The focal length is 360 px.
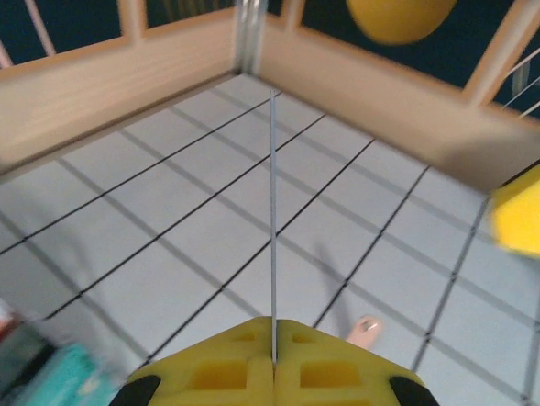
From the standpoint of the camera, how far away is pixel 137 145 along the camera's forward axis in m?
0.53

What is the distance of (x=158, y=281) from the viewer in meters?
0.38

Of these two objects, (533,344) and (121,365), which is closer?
(121,365)

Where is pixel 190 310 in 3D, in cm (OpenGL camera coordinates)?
(-8.1, -10.8, -36.3)

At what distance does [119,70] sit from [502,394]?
62.7cm

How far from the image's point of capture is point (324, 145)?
0.60 meters

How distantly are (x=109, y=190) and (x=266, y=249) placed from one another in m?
0.21

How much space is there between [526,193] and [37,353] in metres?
0.33

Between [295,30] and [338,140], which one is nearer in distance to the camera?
[338,140]

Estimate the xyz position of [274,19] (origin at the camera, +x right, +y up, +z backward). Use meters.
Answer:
(0.009, 0.350, -0.694)

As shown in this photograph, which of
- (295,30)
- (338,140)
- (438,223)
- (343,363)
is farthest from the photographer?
(295,30)

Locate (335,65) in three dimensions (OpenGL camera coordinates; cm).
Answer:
(12.0, 25.2, -66.9)

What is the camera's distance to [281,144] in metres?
0.58

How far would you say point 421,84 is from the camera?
59.8 centimetres

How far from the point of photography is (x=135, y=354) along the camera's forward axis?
325 millimetres

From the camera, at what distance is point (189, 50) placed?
2.101 ft

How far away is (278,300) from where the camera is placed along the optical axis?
0.39m

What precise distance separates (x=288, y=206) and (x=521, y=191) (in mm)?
334

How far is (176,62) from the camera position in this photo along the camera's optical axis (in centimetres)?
63.0

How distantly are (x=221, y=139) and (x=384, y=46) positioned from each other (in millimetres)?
312

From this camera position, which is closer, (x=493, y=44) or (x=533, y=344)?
(x=533, y=344)

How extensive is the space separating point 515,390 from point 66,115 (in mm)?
632

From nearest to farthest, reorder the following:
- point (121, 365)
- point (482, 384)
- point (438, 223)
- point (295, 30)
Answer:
point (121, 365) < point (482, 384) < point (438, 223) < point (295, 30)
